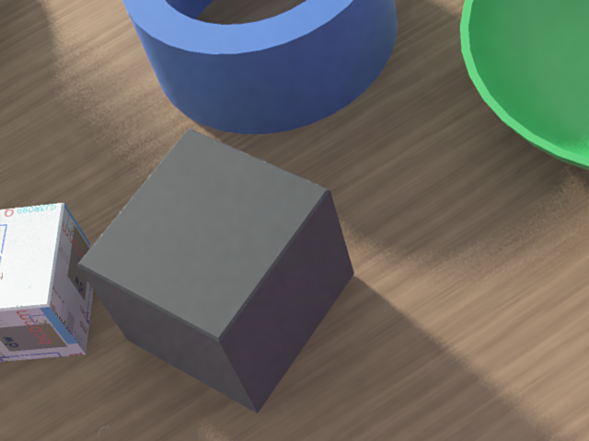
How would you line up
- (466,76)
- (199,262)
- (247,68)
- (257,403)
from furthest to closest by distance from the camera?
(466,76), (247,68), (257,403), (199,262)

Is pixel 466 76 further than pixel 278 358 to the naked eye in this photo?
Yes

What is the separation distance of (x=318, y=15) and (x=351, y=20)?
0.045 ft

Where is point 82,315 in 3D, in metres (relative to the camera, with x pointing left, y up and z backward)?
(0.076, -0.034, -0.408)

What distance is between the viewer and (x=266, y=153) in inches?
17.46

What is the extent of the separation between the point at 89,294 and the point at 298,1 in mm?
159

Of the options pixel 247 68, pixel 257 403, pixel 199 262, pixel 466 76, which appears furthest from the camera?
pixel 466 76

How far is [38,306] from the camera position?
37.9cm

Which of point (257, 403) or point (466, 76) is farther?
point (466, 76)

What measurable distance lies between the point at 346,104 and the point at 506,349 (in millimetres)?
124

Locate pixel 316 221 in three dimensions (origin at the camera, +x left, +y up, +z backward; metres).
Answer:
(-0.007, 0.000, -0.362)

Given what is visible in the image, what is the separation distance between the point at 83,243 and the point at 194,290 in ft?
0.272

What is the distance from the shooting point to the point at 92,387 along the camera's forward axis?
401mm

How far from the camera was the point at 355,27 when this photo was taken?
424mm

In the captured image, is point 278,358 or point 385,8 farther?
point 385,8

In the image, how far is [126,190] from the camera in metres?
0.447

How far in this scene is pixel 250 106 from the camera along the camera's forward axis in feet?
1.427

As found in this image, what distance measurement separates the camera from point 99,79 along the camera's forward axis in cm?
48.3

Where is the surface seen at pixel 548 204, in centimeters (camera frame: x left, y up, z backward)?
(-9.1, 0.6, -40.6)

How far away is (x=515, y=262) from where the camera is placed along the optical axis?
39.6 cm

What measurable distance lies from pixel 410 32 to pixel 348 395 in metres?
0.162

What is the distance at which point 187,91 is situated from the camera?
1.449 feet

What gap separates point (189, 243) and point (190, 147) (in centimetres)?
3.9
